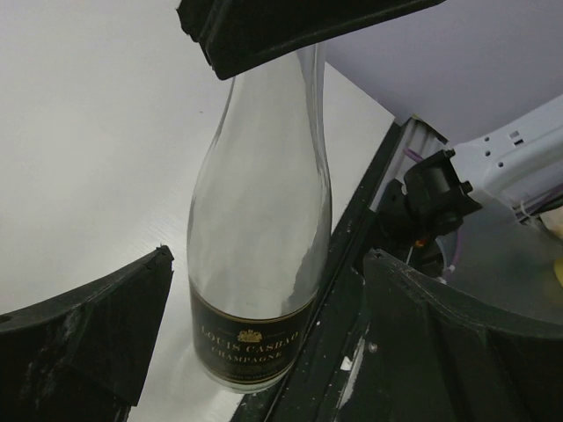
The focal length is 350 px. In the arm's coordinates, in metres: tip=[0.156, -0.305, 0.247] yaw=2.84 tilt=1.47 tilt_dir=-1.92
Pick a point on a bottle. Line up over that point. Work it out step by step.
Bottle: at (260, 213)
Spot straight below the gripper: (252, 276)
Error right in the image ≈ -0.008 m (measured parallel to the ground, though from here the point appears right of the landing spot)
Error up in the image ≈ 0.018 m
Image right, in the arm's axes = (cos(yaw), sin(yaw)) = (cos(2.84), sin(2.84)) = (-0.955, 0.297)
Image up, in the arm's axes = (-sin(yaw), cos(yaw)) = (-0.297, -0.955)
Move = error right × image right + error up × image up = -0.008 × (-0.955, 0.297) + 0.018 × (-0.297, -0.955) = (0.002, -0.020) m
Goal = tip + move = (0.156, -0.305) + (0.002, -0.020) = (0.158, -0.325) m
Length of the move = √(0.002² + (-0.020)²) = 0.02010 m
Lined up before moving (within 0.02 m)? 0.02010 ≥ 0.02, so no
